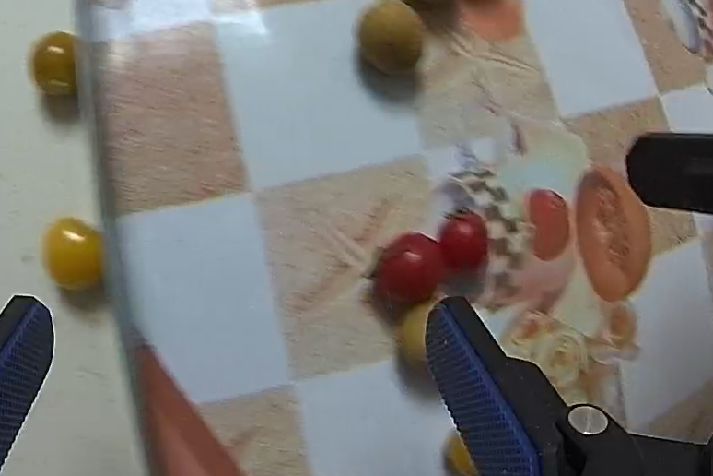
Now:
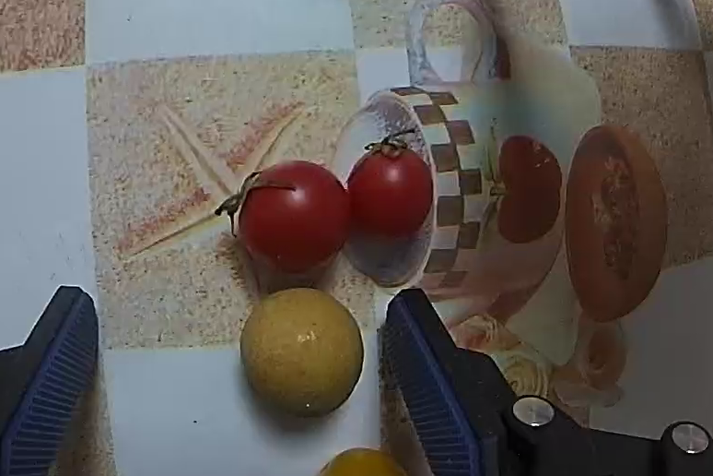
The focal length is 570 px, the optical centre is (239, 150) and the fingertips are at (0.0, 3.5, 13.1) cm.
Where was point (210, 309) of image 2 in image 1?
[362, 340]
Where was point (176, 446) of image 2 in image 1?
[353, 438]
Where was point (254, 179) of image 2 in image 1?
[382, 249]
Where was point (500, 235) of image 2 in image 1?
[535, 257]
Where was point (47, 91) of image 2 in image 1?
[225, 212]
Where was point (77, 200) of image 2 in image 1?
[260, 284]
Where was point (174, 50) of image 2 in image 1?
[311, 172]
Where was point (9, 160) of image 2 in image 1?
[206, 264]
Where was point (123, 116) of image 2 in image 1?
[284, 221]
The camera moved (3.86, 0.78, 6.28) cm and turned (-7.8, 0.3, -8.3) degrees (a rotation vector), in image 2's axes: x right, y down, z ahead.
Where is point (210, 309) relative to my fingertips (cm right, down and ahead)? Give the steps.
Same point in image 1: (362, 340)
Lens distortion: small
With the camera's turn undone = (362, 340) rotated by (7.8, -0.3, 8.3) degrees = (332, 272)
Disparity in x = 332 - 210 = 122 px
Pixels from centre = 332 - 239 = 93 px
Depth = (focal length × move right - pixels from centre × move ahead) / disparity = (570 × 3.86 - 93 × 6.28) / 122 = (2200.2 - 584.04) / 122 = 1616.16 / 122 = 13.2 cm
Right of the camera = (x - centre x) × depth / focal length = (210 - 239) × 13.2 / 570 = -0.7 cm
Down from the camera = (y - centre y) × depth / focal length = (309 - 150) × 13.2 / 570 = 3.7 cm
From the fingertips = (right, down, depth) - fingertips = (-0.7, 3.7, 13.2) - (0.0, 3.5, 13.1) = (-0.7, 0.2, 0.1) cm
Would the fingertips close on that exact spot? yes
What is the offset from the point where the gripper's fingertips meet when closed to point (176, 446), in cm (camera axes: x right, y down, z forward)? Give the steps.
Same point in image 1: (353, 438)
Lens distortion: too large to triangulate
Estimated depth ≈ 12.0 cm
Right of the camera ≈ -1.5 cm
Down from the camera ≈ 6.9 cm
From the fingertips = (right, down, depth) - fingertips = (-1.5, 6.9, 12.0) - (0.0, 3.5, 13.1) = (-1.5, 3.4, -1.1) cm
Would the fingertips close on that exact spot? no
